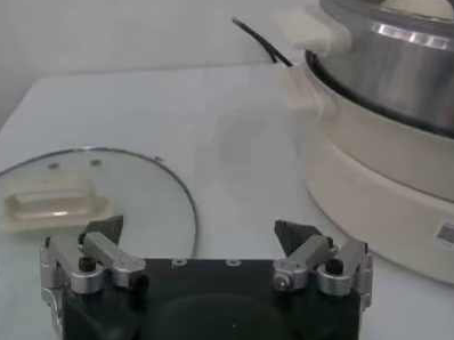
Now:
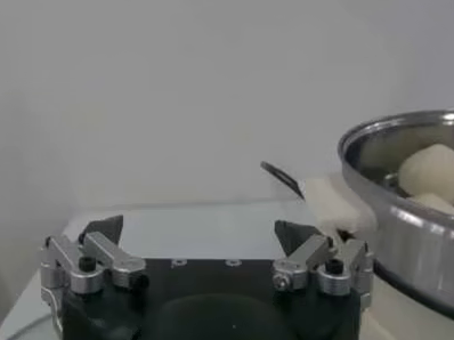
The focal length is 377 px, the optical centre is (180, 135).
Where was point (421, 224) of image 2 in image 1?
[401, 35]
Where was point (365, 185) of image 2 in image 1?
[346, 2]
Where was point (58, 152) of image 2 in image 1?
[14, 10]
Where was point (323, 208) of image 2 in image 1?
[300, 32]
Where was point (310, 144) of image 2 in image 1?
[285, 4]
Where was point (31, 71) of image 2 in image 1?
out of view
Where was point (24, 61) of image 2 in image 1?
out of view
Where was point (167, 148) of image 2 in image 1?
[133, 7]
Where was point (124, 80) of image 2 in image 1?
out of view
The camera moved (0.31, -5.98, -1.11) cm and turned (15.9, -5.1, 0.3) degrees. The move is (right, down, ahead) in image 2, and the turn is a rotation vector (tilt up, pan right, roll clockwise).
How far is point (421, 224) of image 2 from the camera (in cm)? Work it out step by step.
In image 1: (401, 35)
Lens distortion: small
With the camera's turn undone = (401, 35) rotated by (-15.9, 5.1, -0.3) degrees = (440, 138)
Parallax in y = 138 - 224 = -86 px
Pixels from centre = 138 - 135 = 3 px
Depth = (focal length * move down - pixels from centre * move ahead) / parallax = (377 * (-5.98) - 3 * (-1.11)) / (-86) = (-2254.46 - (-3.33)) / (-86) = -2251.13 / (-86) = 26.2 cm
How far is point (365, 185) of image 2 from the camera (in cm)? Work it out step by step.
In image 1: (346, 2)
Lens distortion: small
With the camera's turn undone = (346, 2) rotated by (-15.9, 5.1, -0.3) degrees = (376, 108)
Parallax in y = 108 - 185 = -77 px
Pixels from centre = 108 - 135 = -27 px
Depth = (focal length * move down - pixels from centre * move ahead) / parallax = (377 * (-5.98) - (-27) * (-1.11)) / (-77) = (-2254.46 - 29.97) / (-77) = -2284.43 / (-77) = 29.7 cm
